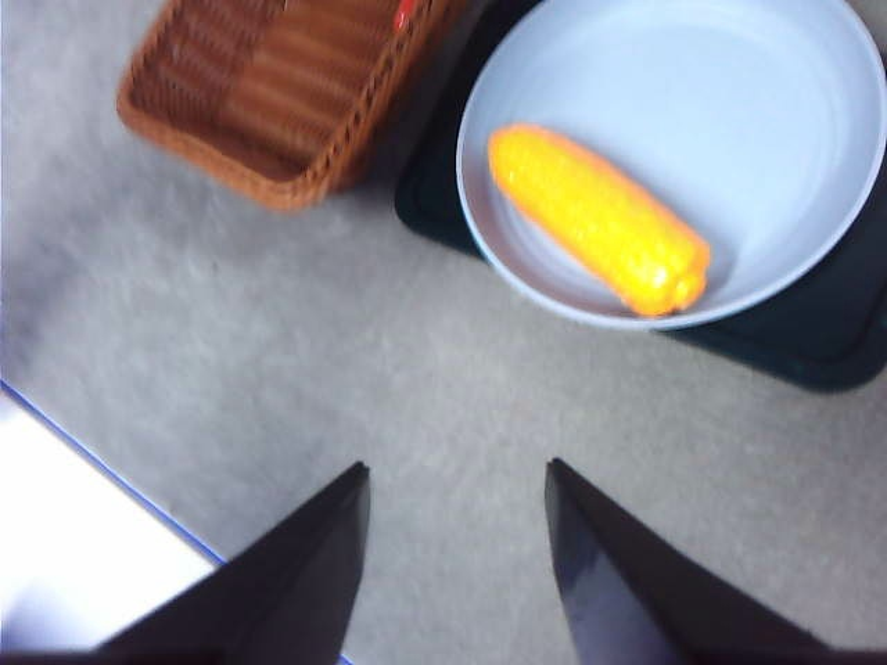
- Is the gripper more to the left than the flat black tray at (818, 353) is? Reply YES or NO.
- YES
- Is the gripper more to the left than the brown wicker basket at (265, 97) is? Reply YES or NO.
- NO
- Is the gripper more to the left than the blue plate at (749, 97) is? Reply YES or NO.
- YES
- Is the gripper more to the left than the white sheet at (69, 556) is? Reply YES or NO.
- NO
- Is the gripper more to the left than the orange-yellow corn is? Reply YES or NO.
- YES
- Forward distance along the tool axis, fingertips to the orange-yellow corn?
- 18.2 cm
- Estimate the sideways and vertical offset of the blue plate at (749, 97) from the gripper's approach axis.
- Right 14.7 cm / up 6.7 cm
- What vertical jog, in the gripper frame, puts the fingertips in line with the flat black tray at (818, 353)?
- Down 4.0 cm
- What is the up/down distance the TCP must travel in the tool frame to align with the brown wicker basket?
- Up 6.6 cm
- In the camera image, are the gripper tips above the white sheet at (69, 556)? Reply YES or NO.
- YES
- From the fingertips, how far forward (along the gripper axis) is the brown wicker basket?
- 35.8 cm
